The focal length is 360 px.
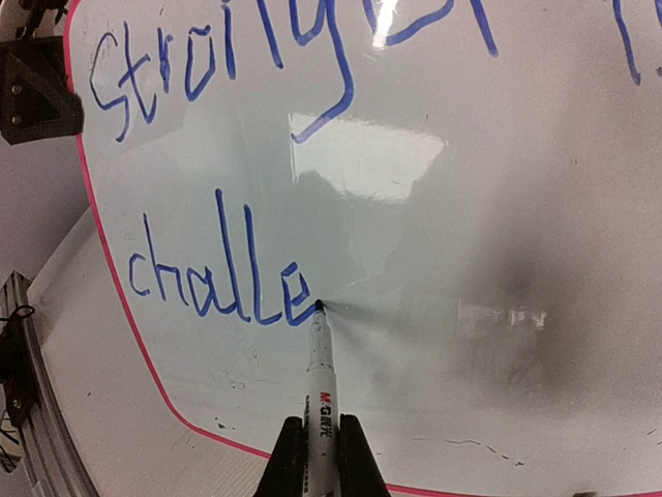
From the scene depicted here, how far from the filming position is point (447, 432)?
144mm

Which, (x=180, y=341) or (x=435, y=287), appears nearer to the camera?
(x=435, y=287)

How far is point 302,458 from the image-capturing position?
0.257 feet

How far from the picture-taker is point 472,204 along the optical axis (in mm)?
106

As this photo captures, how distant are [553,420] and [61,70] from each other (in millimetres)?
318

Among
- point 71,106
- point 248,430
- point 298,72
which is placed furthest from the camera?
point 248,430

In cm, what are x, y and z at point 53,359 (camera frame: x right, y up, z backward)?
(-35.4, -14.5, -36.0)

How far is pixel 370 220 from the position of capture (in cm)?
12.2

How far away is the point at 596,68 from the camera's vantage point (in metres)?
0.074

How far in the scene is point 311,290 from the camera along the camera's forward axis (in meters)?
0.142

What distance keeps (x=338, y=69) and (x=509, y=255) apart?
0.082m

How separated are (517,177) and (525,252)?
0.082 ft

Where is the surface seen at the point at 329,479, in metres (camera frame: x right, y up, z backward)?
(0.001, -0.056, -0.075)

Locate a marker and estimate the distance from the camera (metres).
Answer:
(319, 383), 0.107 metres

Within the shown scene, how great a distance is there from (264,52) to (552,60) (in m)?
0.095

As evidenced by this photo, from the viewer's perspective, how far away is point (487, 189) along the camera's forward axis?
0.102m

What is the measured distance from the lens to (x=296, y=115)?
117mm
